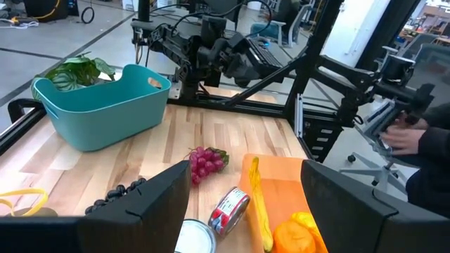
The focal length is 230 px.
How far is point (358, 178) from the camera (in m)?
2.102
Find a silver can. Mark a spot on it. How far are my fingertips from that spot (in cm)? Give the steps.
Where the fingertips would meet: pixel (247, 168), depth ≈ 11.0 cm
Silver can: pixel (228, 211), depth ≈ 37.7 cm
Ahead = object depth - fingertip depth = 37.7 - 11.0 = 26.7 cm
Right of the fingertips ≈ -0.7 cm
Down from the fingertips ≈ 11.8 cm
Total distance = √(ahead² + right² + down²) = √(26.7² + (-0.7)² + 11.8²) = 29.2 cm
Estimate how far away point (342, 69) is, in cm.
85.5
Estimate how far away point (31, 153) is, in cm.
47.8
